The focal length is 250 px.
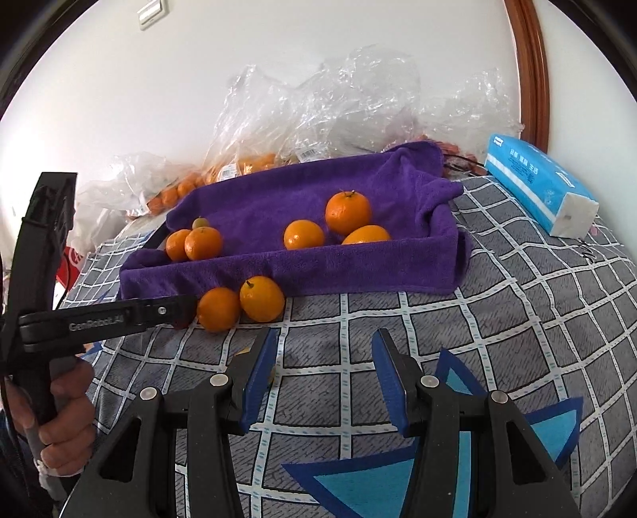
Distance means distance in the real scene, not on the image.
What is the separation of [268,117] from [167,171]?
0.230m

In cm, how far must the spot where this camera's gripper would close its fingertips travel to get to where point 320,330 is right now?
2.9

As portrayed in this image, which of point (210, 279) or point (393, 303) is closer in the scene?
point (393, 303)

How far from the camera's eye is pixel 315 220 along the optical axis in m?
0.251

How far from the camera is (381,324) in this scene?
0.501 ft

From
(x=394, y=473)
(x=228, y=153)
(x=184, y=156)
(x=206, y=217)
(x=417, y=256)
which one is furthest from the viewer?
(x=184, y=156)

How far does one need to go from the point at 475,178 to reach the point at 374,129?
157 millimetres

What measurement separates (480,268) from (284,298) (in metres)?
0.154

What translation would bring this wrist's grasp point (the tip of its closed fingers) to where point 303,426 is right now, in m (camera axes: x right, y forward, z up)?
(-0.012, -0.017, -0.046)

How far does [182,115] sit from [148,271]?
445 mm

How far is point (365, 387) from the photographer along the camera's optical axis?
0.410ft

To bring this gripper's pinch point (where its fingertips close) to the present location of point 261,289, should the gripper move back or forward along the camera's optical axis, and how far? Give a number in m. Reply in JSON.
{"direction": "forward", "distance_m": 0.031}

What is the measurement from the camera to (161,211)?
425mm

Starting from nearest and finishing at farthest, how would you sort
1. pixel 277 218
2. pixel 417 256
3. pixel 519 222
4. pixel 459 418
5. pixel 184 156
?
pixel 459 418
pixel 417 256
pixel 519 222
pixel 277 218
pixel 184 156

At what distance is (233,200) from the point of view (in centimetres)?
33.8

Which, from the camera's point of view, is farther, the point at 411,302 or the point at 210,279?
the point at 210,279

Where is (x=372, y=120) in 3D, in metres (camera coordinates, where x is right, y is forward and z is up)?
(0.069, 0.296, 0.215)

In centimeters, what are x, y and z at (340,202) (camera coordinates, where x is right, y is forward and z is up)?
(1.6, 20.9, 6.1)

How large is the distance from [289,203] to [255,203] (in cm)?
5.8

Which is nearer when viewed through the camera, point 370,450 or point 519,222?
point 370,450

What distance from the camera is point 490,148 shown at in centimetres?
24.3

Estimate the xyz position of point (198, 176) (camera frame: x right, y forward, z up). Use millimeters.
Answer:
(-271, 452, 205)

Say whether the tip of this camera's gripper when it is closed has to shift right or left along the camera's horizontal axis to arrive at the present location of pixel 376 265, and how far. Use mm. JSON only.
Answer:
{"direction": "right", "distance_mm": 34}

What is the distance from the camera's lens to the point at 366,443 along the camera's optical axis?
0.099 metres

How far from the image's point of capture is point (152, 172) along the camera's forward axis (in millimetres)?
367

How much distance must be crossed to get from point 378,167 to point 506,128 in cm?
28.2

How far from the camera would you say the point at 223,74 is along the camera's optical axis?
354 millimetres
